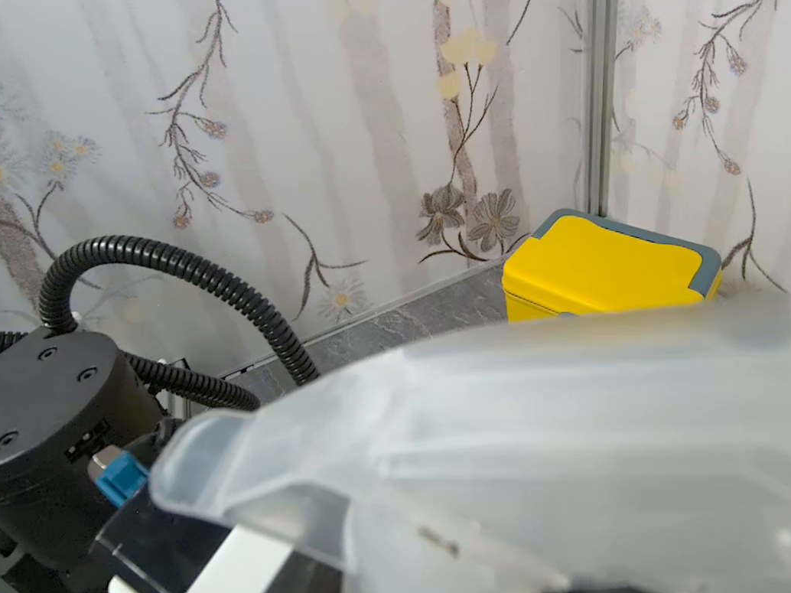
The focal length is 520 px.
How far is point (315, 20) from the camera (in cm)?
64.3
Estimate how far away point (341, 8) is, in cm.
65.1
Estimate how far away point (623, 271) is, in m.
0.569
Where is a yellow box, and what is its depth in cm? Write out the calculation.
Pixel: (585, 265)
Edges: (504, 268), (710, 249)
Apparent size = sqrt((710 - 504)**2 + (268 - 249)**2) = 207 px
Physical size ~ 23.0 cm
Depth = focal length * physical size / apparent size = 520 * 23.0 / 207 = 57.8 cm
